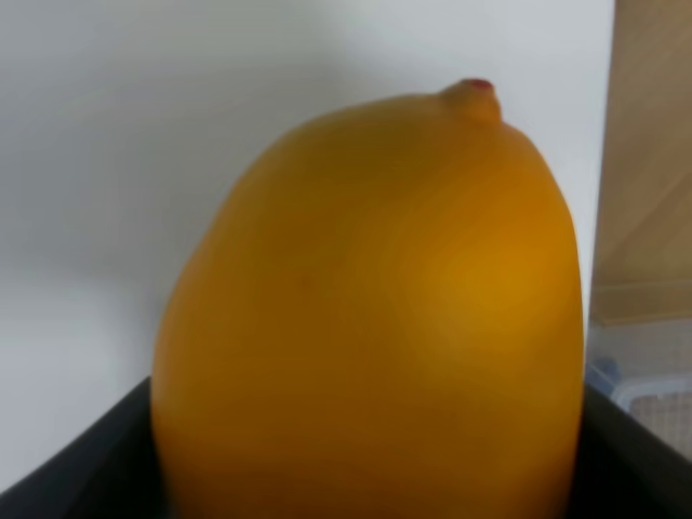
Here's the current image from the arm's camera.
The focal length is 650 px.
[INFO] line length the point at <298, 493> to the mango @ <367, 302>: 1 inch
[INFO] measured distance the point at <443, 321> to the point at <437, 74>: 4 inches
[INFO] distance from the point at <584, 159> to the point at <501, 330>: 4 inches
[INFO] farther from viewpoint the point at <437, 74> vs the point at <298, 493>: The point at <437, 74>
[INFO] sensor-to-mango @ <367, 302> distance: 3 inches
